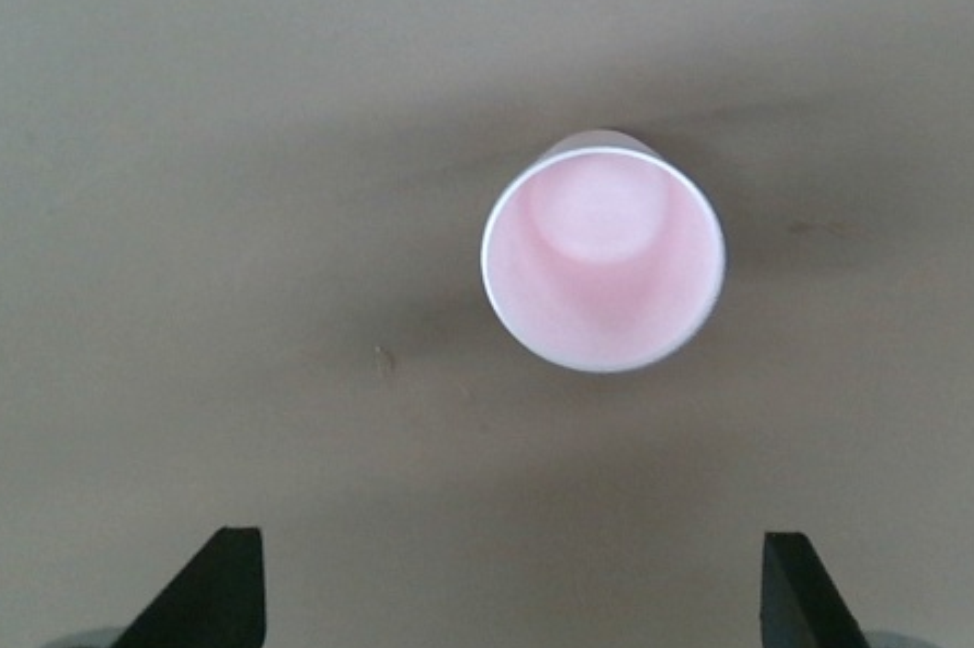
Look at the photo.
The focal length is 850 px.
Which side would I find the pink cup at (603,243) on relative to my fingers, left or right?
My answer: right.
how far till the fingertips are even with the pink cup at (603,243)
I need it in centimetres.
Roughly 18.7 cm.
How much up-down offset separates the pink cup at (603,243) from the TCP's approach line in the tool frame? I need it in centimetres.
4.1 cm up in the wrist view.
